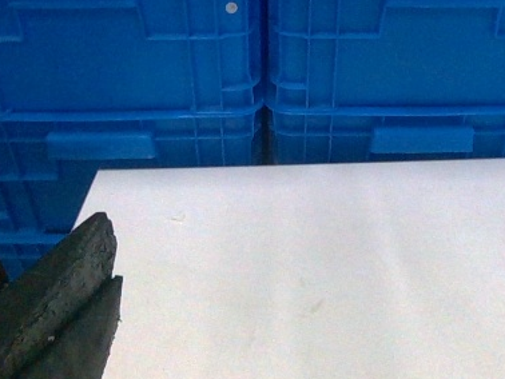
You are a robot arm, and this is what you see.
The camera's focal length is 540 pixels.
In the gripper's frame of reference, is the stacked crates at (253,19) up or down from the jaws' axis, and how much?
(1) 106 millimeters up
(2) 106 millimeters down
2
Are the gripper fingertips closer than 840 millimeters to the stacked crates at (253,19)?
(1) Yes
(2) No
1
